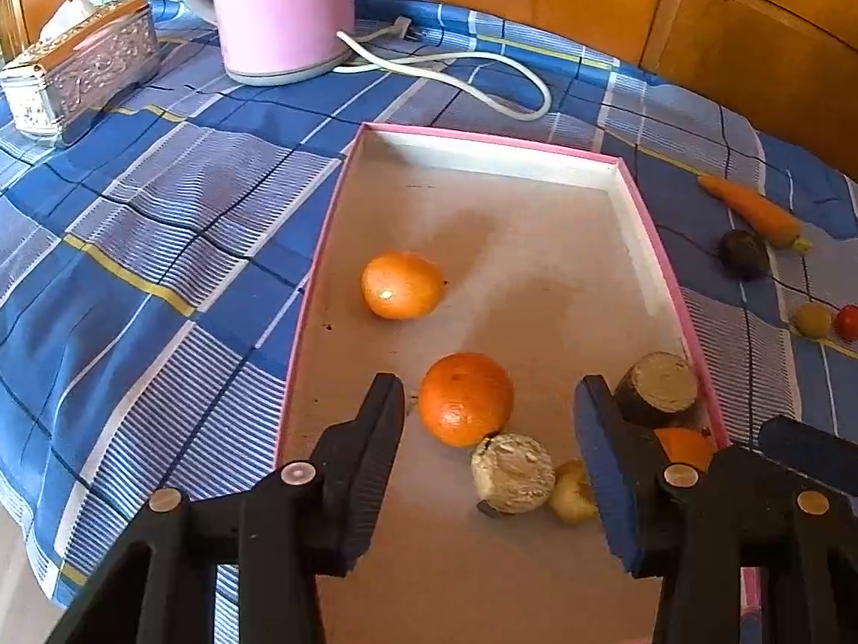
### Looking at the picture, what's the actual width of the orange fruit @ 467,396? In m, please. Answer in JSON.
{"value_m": 0.039}

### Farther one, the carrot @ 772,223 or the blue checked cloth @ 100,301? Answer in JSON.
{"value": "carrot"}

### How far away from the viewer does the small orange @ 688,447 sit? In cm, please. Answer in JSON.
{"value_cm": 17.1}

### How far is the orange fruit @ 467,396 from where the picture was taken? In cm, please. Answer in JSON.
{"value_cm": 16.9}

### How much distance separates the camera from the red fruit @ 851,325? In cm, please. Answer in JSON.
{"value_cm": 27.3}

